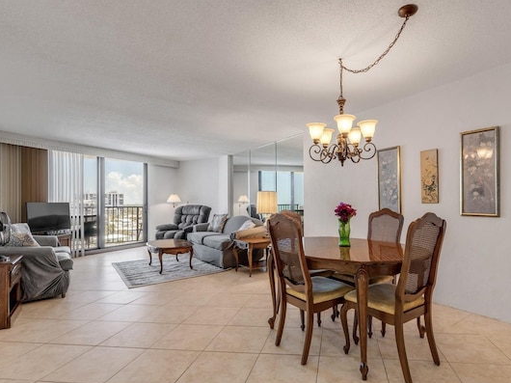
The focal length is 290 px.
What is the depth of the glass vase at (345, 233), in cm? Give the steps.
Endpoints: (344, 221), (344, 247)
Actual size ≈ 22.6 cm
Size in pixels = 247 − 221 = 26 px
Distance from the camera = focal length × actual size / size in pixels = 290 × 22.6 / 26 = 252.1 cm
